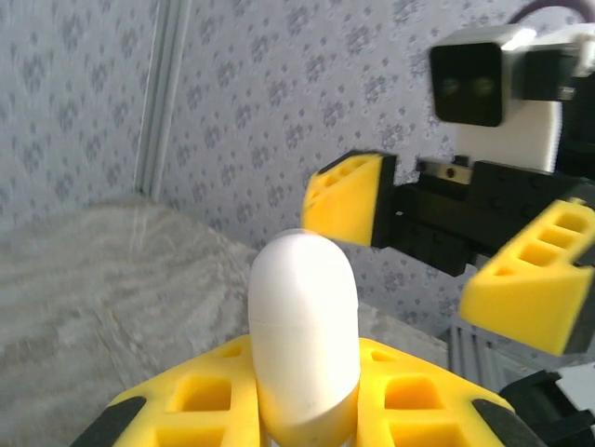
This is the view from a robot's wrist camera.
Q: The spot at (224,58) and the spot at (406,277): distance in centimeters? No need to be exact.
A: 53
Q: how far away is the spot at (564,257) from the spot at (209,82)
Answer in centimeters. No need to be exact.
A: 67
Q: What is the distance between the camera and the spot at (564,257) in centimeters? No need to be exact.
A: 11
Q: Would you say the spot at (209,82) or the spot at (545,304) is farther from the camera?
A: spot at (209,82)
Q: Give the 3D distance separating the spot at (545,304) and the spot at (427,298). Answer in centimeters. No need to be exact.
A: 62
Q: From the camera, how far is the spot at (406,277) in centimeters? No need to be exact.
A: 70
